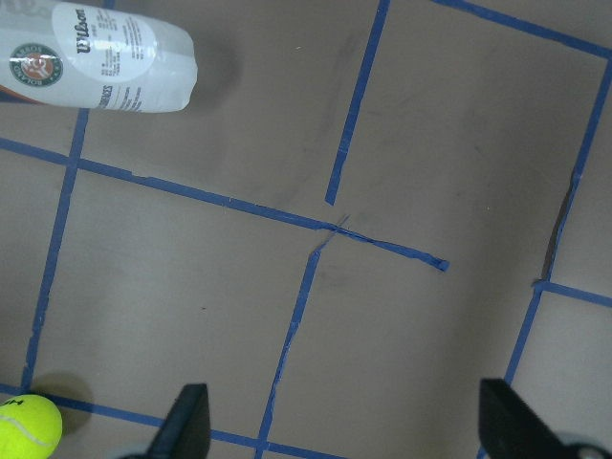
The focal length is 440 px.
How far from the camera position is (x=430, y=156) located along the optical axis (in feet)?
1.446

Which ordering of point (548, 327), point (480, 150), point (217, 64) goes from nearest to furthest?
1. point (217, 64)
2. point (480, 150)
3. point (548, 327)

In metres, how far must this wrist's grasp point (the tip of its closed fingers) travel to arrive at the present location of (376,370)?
0.326

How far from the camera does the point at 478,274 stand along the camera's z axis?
1.512 feet

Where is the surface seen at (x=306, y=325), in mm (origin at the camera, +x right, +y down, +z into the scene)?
(-2, 99, 456)

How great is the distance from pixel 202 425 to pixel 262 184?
12.38 inches

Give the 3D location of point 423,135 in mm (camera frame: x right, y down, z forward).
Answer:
(113, -93, 437)

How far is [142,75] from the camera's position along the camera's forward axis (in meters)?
0.341

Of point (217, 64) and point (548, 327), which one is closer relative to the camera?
point (217, 64)

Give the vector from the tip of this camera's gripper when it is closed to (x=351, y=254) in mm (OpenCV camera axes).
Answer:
(32, -32, 289)

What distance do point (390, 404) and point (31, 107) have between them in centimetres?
46.1

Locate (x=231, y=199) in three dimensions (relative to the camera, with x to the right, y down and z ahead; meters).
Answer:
(-0.074, -0.029, 0.433)

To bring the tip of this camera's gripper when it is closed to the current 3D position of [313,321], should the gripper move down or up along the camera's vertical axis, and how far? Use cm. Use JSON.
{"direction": "down", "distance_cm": 3.7}

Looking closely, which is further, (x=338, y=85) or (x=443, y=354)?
(x=443, y=354)

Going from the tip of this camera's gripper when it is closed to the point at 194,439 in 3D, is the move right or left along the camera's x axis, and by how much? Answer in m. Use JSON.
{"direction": "left", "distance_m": 0.044}

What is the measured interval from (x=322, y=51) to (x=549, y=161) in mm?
252

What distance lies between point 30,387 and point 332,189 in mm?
364

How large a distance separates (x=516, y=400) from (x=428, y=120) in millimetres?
351

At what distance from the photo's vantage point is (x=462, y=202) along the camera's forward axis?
44.9cm

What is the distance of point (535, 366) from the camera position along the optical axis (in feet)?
1.571

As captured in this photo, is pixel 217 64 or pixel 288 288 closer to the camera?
pixel 217 64

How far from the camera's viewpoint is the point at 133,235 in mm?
432

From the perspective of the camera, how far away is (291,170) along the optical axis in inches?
17.06

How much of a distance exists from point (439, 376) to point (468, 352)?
4.0 cm

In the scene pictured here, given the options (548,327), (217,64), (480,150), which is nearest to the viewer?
(217,64)

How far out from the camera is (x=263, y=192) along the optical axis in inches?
17.11

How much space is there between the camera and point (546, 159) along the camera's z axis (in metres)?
0.449
